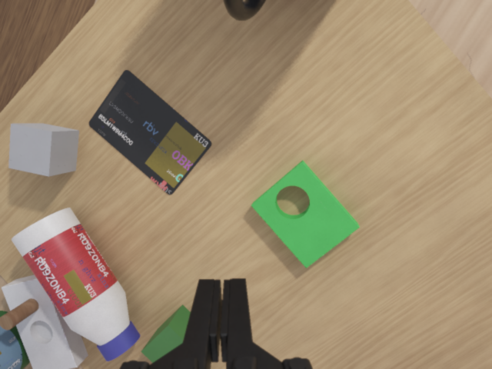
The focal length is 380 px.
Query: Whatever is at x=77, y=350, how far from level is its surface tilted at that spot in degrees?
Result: roughly 90°
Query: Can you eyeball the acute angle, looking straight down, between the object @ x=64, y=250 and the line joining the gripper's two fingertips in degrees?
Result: roughly 59°
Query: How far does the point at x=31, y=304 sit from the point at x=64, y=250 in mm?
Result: roughly 72 millimeters
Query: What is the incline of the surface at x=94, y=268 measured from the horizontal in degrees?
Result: roughly 74°
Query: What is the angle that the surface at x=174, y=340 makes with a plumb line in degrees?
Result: roughly 90°
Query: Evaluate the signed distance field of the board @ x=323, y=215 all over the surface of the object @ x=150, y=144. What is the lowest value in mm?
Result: roughly 51 millimeters
